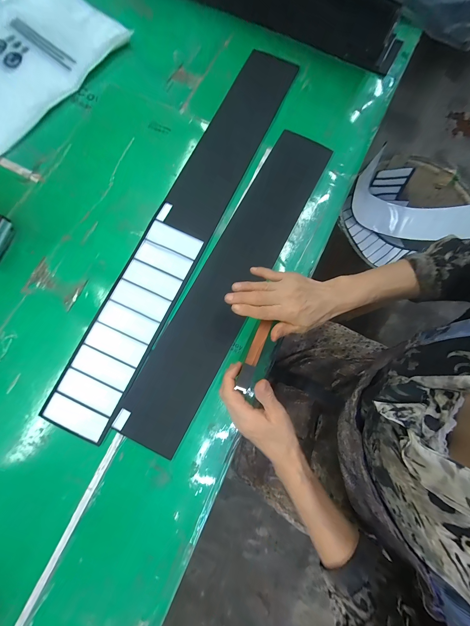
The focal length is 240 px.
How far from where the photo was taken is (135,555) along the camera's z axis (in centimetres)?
30.0

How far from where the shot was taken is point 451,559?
0.138 meters

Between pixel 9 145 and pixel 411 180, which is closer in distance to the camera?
pixel 9 145

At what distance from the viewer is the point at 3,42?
47.3 centimetres

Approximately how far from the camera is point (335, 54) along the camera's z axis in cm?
50.9

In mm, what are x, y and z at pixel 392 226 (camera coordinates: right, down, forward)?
(519, -282, 797)

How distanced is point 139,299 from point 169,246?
0.321 ft

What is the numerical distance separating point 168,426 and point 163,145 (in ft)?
1.564

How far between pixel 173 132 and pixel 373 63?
0.410m

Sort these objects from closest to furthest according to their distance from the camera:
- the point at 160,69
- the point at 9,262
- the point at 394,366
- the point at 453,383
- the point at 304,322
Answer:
the point at 453,383
the point at 394,366
the point at 304,322
the point at 9,262
the point at 160,69

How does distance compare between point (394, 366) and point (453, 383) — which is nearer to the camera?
point (453, 383)

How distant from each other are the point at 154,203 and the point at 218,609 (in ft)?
4.460

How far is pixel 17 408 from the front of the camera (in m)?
0.336

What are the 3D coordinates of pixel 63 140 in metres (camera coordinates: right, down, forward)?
(-0.305, -0.307, 0.433)

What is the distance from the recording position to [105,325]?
1.173 ft

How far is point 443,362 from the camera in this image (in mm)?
206

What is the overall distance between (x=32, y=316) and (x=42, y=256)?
0.098 metres

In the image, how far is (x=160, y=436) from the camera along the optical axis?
32.8cm

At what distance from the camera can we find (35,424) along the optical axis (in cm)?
33.0

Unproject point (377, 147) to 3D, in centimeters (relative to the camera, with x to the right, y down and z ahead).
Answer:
(72.8, -84.1, 124.4)

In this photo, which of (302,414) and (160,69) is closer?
(302,414)

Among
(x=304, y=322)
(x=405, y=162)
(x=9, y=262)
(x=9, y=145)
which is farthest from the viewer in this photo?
(x=405, y=162)

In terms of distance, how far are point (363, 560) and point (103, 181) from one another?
630 millimetres
